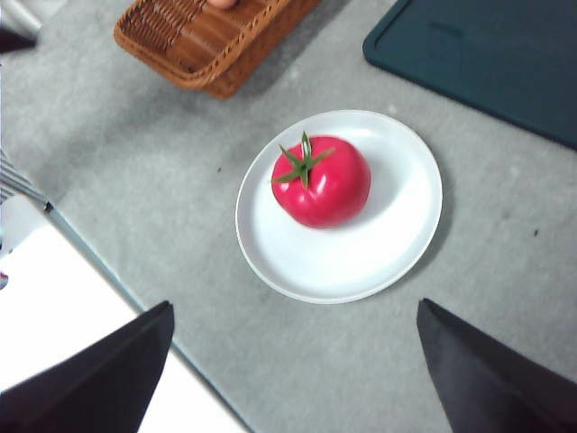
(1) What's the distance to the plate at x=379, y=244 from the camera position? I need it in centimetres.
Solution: About 34.5cm.
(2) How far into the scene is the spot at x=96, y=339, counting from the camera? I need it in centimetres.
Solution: Around 39.5cm.
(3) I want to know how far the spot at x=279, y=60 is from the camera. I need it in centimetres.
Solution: 47.2cm from the camera.
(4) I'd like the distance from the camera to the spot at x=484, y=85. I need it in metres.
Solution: Estimated at 0.372m.
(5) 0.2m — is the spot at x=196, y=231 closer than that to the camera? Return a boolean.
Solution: False
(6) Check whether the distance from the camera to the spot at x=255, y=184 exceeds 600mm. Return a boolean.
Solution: False
